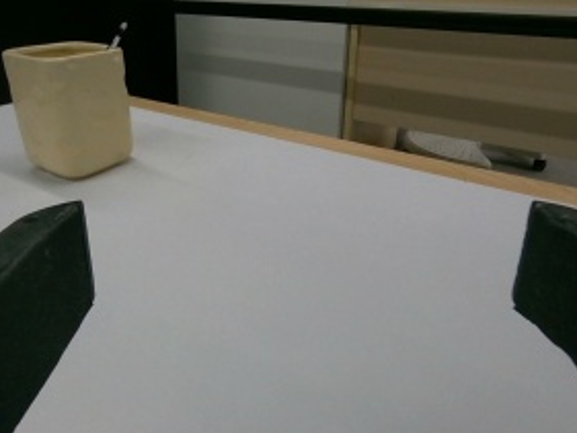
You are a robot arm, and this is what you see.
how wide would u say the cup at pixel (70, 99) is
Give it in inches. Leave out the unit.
3.9
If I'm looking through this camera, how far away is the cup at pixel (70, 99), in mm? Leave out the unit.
375
